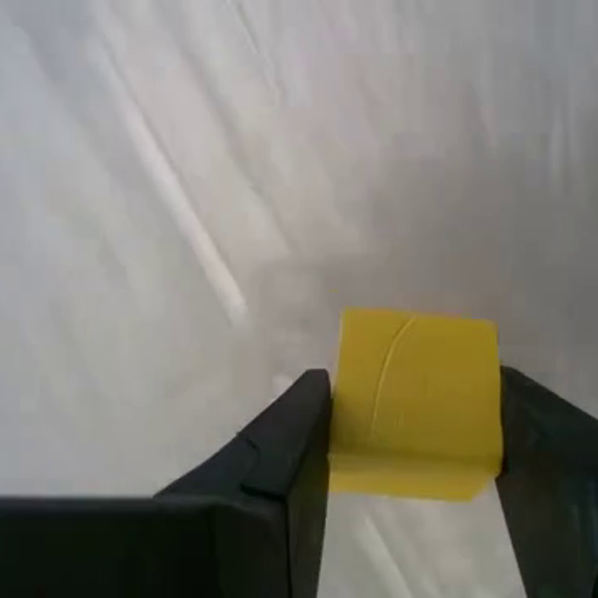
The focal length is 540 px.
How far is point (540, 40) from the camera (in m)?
0.116
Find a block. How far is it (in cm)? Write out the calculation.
Position in the image: (414, 404)
Opposite edges: (333, 399), (501, 411)
Apparent size = sqrt((501 - 333)**2 + (411 - 399)**2) = 168 px
Real size ~ 2.9 cm
Depth = focal length * real size / apparent size = 540 * 2.9 / 168 = 9.3 cm
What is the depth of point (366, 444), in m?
0.090
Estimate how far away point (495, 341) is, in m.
0.098
